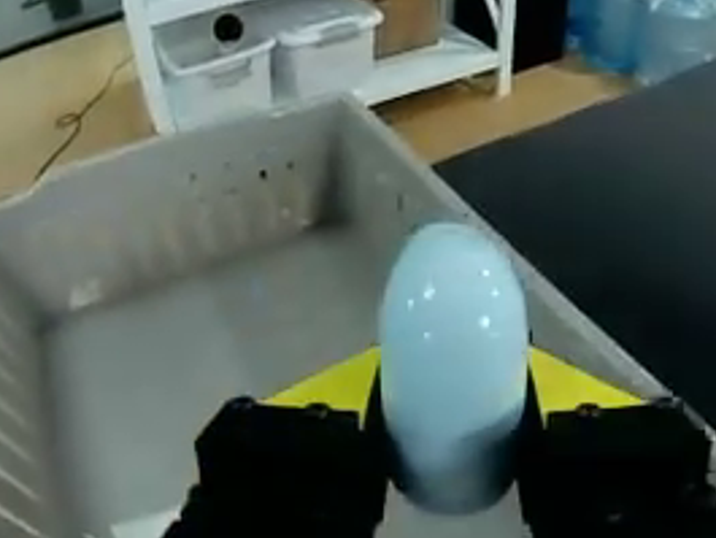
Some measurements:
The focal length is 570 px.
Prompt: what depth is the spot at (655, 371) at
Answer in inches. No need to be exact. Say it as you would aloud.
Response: ten inches

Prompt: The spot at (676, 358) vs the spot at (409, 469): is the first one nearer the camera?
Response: no

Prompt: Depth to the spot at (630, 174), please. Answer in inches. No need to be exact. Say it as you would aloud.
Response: fourteen inches

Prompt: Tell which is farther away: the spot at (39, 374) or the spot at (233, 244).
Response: the spot at (233, 244)

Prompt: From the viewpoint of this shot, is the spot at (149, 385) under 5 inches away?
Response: no

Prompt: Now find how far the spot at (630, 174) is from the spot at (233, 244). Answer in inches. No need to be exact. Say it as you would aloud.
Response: eleven inches

